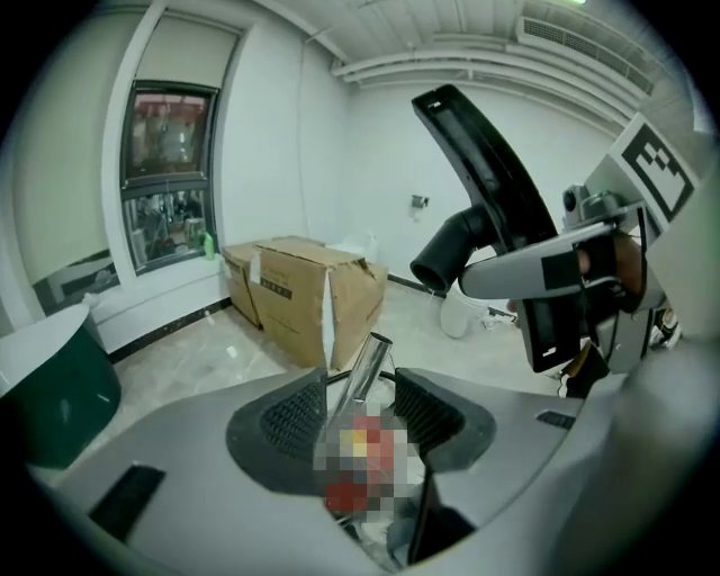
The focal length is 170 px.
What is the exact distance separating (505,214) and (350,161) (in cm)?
239.0

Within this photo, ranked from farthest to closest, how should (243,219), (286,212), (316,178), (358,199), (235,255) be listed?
(358,199)
(316,178)
(286,212)
(243,219)
(235,255)

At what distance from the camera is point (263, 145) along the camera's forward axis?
3.521 ft

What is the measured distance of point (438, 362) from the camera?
1094mm

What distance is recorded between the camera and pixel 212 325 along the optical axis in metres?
1.054

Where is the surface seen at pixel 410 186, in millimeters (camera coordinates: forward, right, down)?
(1750, 541, -1135)

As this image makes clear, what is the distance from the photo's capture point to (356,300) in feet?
2.812

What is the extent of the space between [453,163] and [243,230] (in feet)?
5.204

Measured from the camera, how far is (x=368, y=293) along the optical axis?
0.996 meters

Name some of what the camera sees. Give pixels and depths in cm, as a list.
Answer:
- wand (367,370): 17.7 cm

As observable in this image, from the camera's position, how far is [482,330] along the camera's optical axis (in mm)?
1465

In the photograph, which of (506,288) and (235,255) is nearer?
(506,288)

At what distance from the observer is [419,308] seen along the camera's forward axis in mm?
1708

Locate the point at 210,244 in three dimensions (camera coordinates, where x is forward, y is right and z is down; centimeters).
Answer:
(109.0, -123.3, -32.9)

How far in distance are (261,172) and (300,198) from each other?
1.659ft

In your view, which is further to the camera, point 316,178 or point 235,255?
point 316,178

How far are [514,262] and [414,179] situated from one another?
2.075 metres

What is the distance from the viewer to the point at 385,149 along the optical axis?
1694 millimetres
